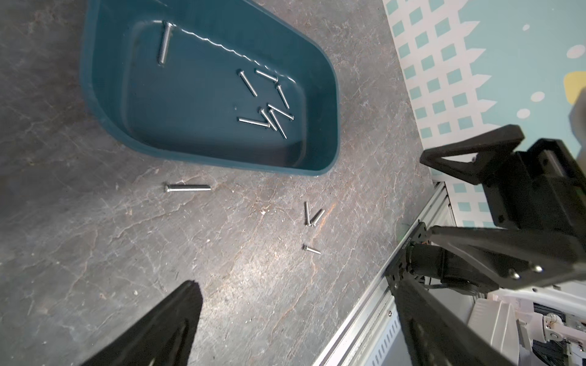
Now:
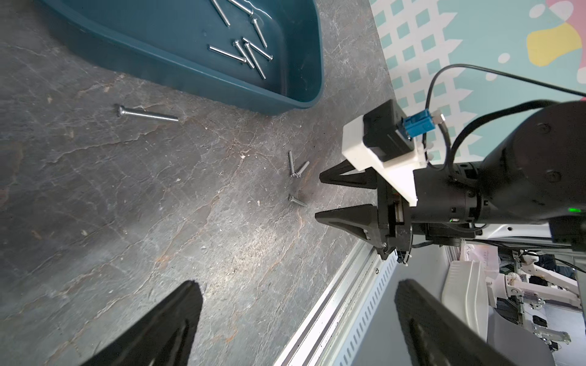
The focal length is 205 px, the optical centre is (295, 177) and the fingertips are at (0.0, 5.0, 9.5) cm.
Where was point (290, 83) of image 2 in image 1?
[309, 137]
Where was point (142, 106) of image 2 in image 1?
[182, 180]
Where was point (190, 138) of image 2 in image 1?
[220, 202]
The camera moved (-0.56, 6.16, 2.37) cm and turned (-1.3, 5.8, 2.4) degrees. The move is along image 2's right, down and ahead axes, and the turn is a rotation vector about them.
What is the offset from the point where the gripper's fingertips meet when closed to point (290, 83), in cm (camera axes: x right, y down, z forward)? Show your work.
In image 1: (309, 137)
Lens distortion: small
With the camera's turn undone = (309, 137) rotated by (1.3, -5.8, -2.4) degrees = (286, 132)
Disparity in y = 132 − 83 = 49 px
Pixels from centre = 132 − 177 = -45 px
Depth = (focal length × move down − pixels from centre × move ahead) / disparity = (205 × 6.16 − (-45) × 2.37) / 49 = (1262.8 − (-106.65)) / 49 = 1369.45 / 49 = 27.9 cm
Right of the camera ≈ -0.7 cm
Down from the camera ≈ -12.0 cm
From the fingertips = (right, down, depth) − fingertips = (-0.7, -12.0, 27.9) − (0.0, 5.0, 9.5) = (-0.7, -17.0, 18.4) cm
Would closing now pinch that exact spot? no
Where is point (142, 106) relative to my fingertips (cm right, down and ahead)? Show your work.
In image 1: (182, 180)
Lens distortion: small
With the camera's turn undone = (182, 180) rotated by (1.3, -5.8, -2.4) degrees = (153, 181)
Disparity in y = 181 − 106 = 75 px
Pixels from centre = 181 − 177 = 4 px
Depth = (focal length × move down − pixels from centre × move ahead) / disparity = (205 × 6.16 − 4 × 2.37) / 75 = (1262.8 − 9.48) / 75 = 1253.32 / 75 = 16.7 cm
Right of the camera ≈ -12.5 cm
Down from the camera ≈ -5.4 cm
From the fingertips = (right, down, depth) − fingertips = (-12.5, -5.4, 16.7) − (0.0, 5.0, 9.5) = (-12.5, -10.4, 7.2) cm
Would closing now pinch that exact spot? no
